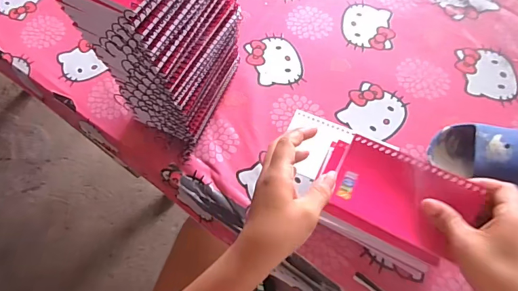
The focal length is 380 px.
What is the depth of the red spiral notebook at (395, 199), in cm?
37.8
